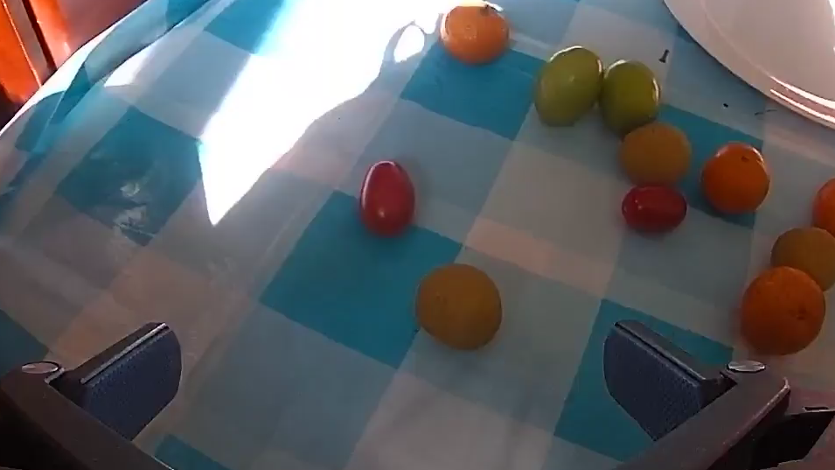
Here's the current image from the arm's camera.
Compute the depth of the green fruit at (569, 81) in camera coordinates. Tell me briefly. Approximately 26.6 cm.
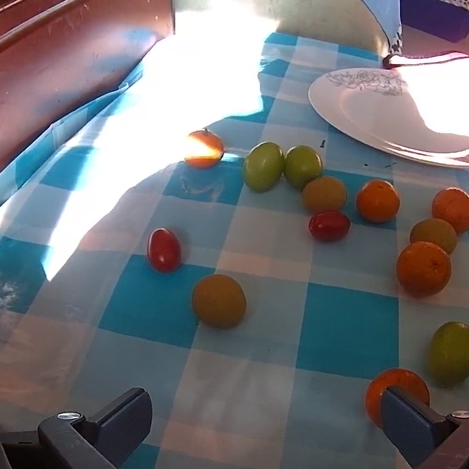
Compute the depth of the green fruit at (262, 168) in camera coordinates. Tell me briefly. Approximately 28.1 cm.
